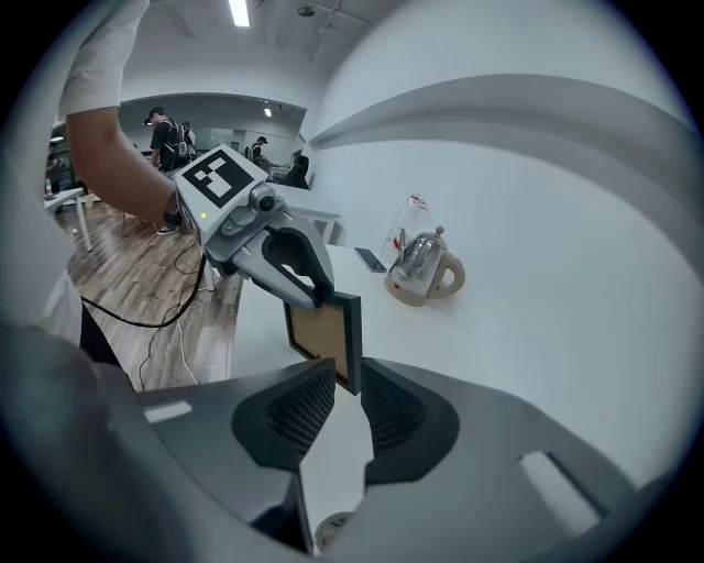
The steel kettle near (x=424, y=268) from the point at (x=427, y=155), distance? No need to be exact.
~55 centimeters
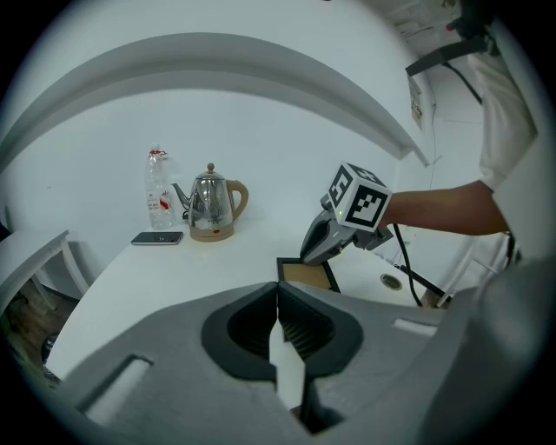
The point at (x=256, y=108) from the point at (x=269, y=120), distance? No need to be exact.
~8 centimeters
